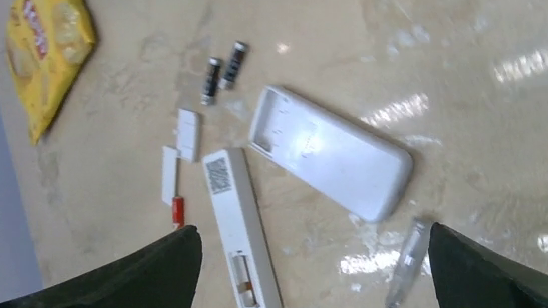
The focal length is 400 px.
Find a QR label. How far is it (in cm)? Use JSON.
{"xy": [218, 171], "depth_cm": 33.9}
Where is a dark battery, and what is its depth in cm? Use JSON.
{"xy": [240, 48], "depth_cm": 32.6}
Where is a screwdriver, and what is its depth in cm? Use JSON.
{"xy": [416, 241], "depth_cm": 26.5}
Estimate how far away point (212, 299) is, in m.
0.403
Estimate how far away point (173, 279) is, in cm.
12.1
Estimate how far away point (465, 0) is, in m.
0.227
